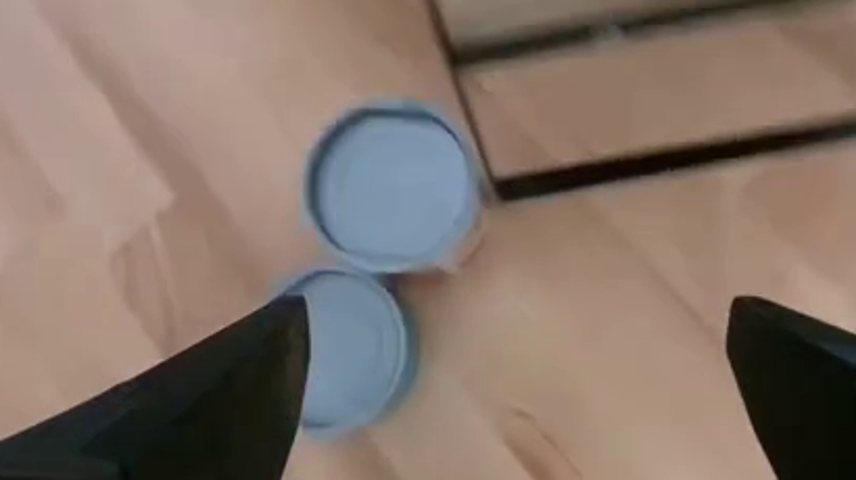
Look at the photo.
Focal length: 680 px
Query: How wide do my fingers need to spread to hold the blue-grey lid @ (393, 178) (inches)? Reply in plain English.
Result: I'd put it at 2.5 in.
